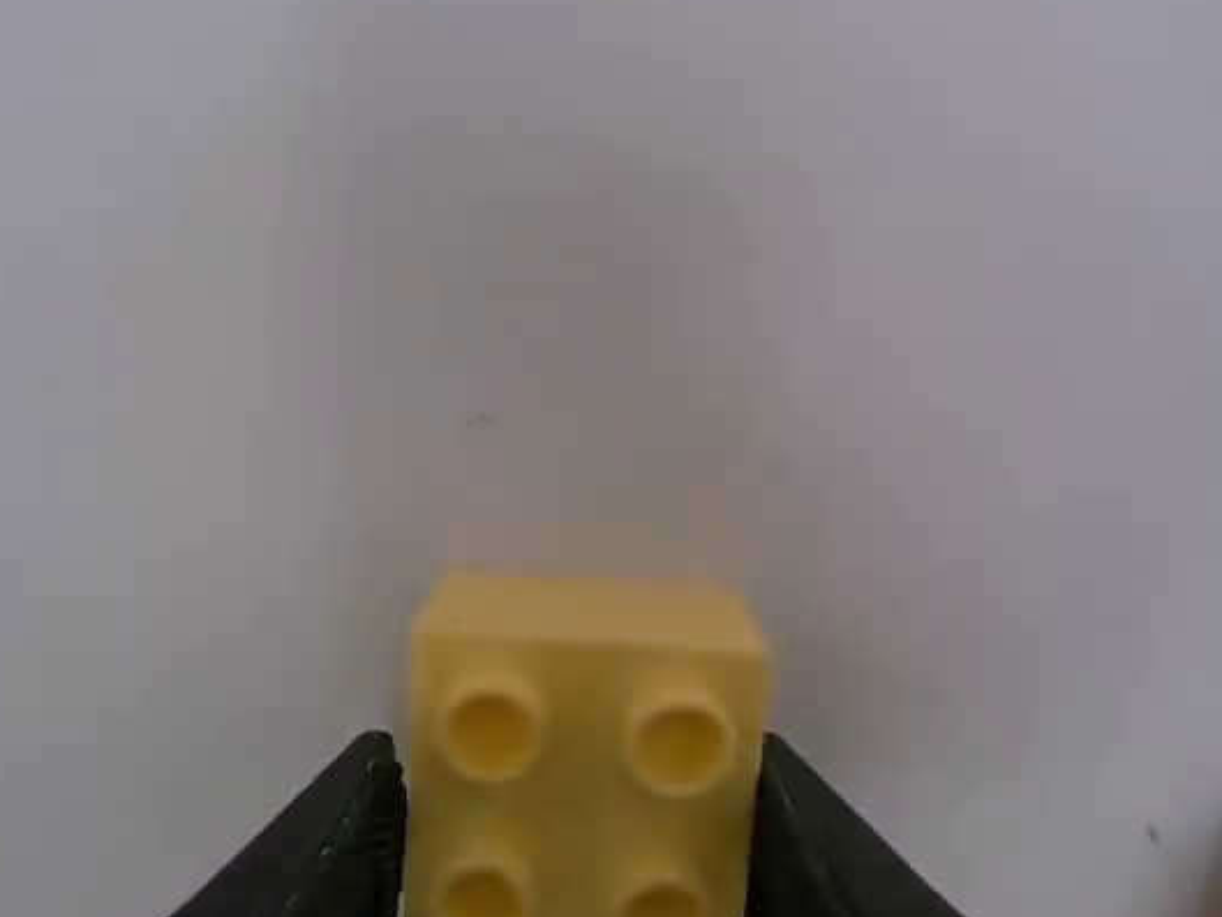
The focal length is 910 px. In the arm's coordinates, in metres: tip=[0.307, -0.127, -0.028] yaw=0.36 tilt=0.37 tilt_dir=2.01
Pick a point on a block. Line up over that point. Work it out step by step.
Block: at (590, 714)
Spot straight below the gripper: (564, 783)
Gap right in the picture: about 0.003 m
Gap up in the picture: about 0.013 m
Picture right, in the arm's axes = (cos(yaw), sin(yaw)) = (cos(0.36), sin(0.36)) = (0.936, 0.352)
Picture up, in the arm's axes = (-sin(yaw), cos(yaw)) = (-0.352, 0.936)
Move = gap right * picture right + gap up * picture up = 0.003 * (0.936, 0.352) + 0.013 * (-0.352, 0.936) = (-0.002, 0.013) m
Goal = tip + move = (0.307, -0.127) + (-0.002, 0.013) = (0.305, -0.114) m
Distance to move = sqrt((-0.002)^2 + 0.013^2) = 0.013 m
Lined up before the move (within 0.02 m)? 0.013 < 0.02, so yes
